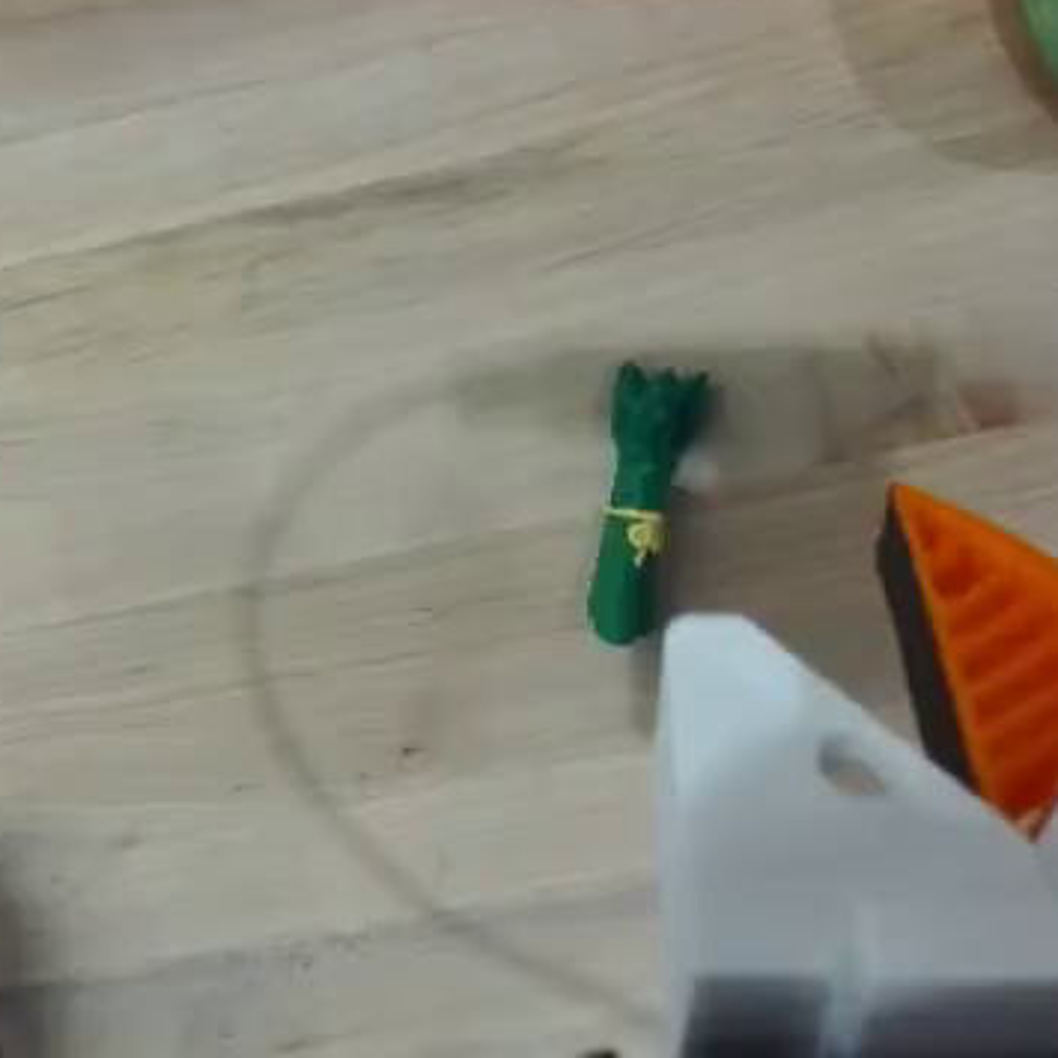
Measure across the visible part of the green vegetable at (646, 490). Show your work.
Real size ≈ 10.4 cm
Opposite edges: (625, 644), (664, 366)
Apparent size = √((664 − 625)² + (644 − 366)²) = 281 px
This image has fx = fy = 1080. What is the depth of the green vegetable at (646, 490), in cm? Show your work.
Depth = focal length × real size ÷ apparent size = 1080 × 10.4 ÷ 281 = 40.0 cm
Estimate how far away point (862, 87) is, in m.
0.422
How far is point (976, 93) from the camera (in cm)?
41.9
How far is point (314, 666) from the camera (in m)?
0.418
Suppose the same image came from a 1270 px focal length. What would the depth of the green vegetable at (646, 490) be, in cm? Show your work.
Depth = focal length × real size ÷ apparent size = 1270 × 10.4 ÷ 281 = 47.0 cm
